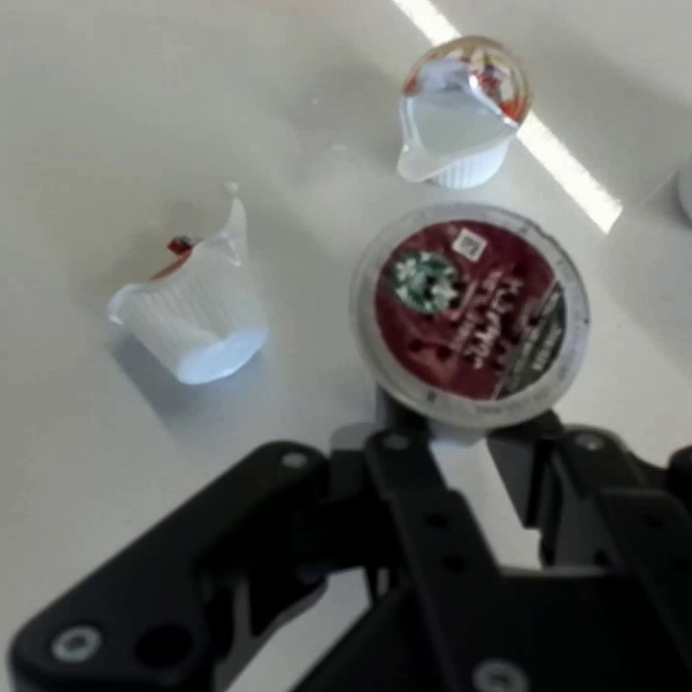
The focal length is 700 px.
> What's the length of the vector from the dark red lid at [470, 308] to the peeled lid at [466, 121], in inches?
2.5 inches
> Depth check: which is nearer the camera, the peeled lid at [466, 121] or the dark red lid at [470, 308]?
the dark red lid
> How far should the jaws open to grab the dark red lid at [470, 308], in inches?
1.9 inches
